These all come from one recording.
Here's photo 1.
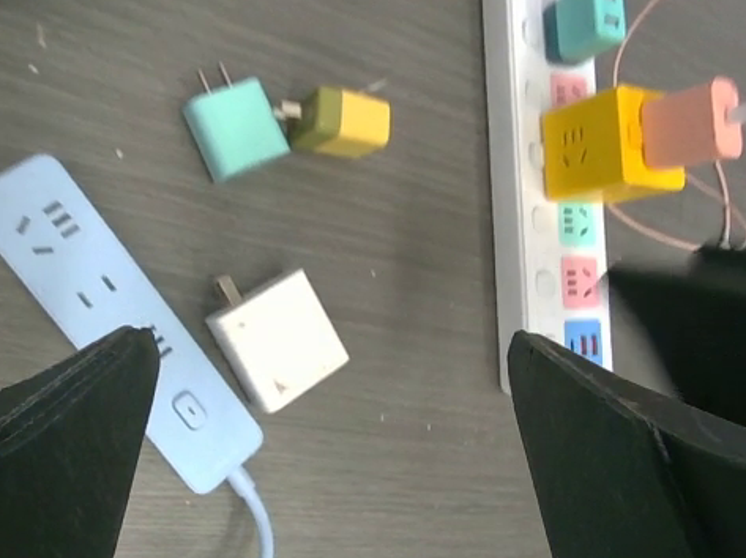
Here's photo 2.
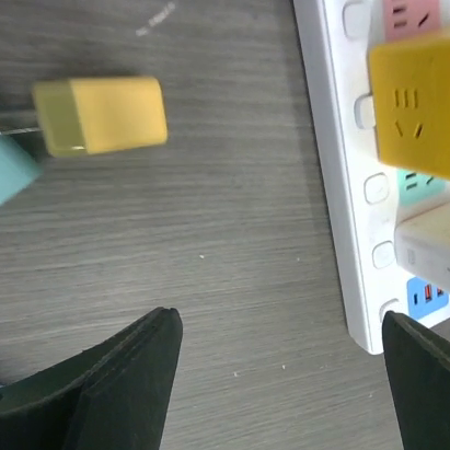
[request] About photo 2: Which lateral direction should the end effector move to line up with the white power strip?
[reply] right
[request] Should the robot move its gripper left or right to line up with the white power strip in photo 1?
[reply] left
